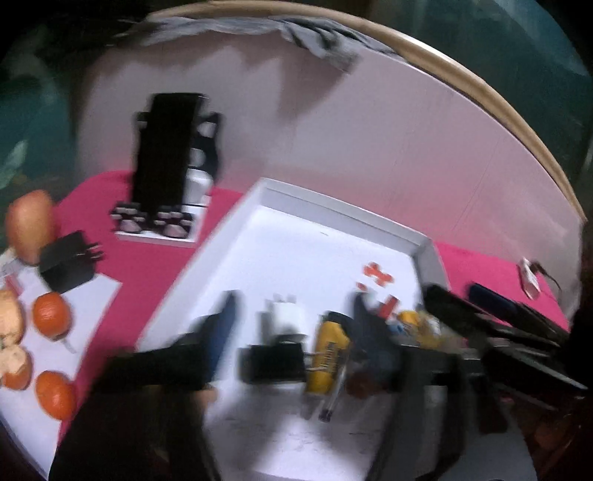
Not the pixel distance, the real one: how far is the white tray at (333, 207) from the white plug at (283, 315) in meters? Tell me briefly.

Approximately 0.171 m.

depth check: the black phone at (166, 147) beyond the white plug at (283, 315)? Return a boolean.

true

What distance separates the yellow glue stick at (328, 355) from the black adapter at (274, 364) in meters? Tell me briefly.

Around 0.045 m.

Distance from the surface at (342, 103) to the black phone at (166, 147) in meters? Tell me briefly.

Close to 0.210 m.

